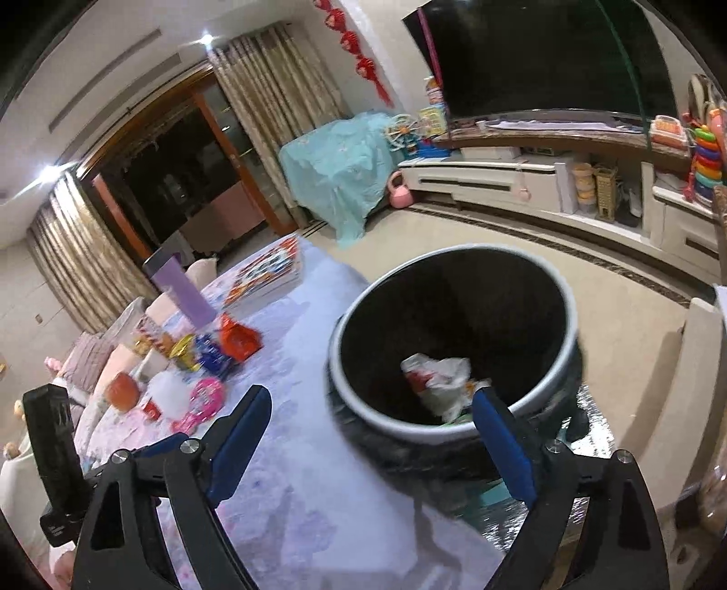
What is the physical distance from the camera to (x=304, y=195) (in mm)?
2158

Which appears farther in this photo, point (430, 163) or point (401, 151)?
point (401, 151)

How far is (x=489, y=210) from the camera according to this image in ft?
4.386

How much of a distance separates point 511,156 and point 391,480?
4.229 ft

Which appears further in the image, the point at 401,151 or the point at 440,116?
the point at 401,151

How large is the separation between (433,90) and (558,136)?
1031mm

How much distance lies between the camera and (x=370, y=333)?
0.934 ft

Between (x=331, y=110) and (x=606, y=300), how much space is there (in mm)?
2787

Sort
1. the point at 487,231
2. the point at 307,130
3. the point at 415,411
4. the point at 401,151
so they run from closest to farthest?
the point at 415,411 → the point at 487,231 → the point at 401,151 → the point at 307,130

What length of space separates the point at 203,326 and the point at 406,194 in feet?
5.456

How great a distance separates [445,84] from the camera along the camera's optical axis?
1.039m

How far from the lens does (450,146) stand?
3.999ft

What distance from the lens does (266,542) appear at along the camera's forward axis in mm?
149

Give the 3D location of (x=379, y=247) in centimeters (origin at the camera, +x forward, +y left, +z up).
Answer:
(162.0, -6.1, 38.4)

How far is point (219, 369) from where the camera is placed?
1.052 feet

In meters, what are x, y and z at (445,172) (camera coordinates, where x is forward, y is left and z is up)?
(1.368, -0.418, 0.771)

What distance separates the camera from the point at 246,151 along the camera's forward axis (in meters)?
2.277

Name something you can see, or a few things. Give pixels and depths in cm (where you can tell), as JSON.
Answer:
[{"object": "bin", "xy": [455, 430], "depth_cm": 13.8}, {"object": "low white cabinet", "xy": [499, 181], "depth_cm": 107.1}, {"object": "crumpled white bag", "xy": [441, 376], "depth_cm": 29.9}, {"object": "beige tile floor", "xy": [613, 326]}]
